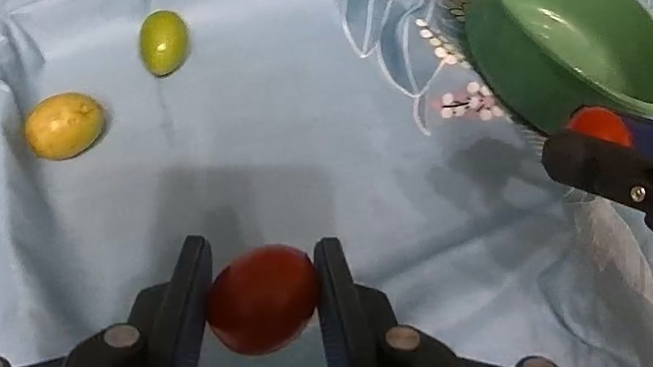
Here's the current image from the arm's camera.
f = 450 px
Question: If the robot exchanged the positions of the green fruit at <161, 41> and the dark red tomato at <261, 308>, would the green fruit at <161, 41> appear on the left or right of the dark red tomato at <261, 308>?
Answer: right

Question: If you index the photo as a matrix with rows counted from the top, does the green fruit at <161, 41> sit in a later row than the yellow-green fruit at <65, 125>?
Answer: no

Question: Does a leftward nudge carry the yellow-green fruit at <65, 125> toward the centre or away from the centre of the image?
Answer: away from the centre

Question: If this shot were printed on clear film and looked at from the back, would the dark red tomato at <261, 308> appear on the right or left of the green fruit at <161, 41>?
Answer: left

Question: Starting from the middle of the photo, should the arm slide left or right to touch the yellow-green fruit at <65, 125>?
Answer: left

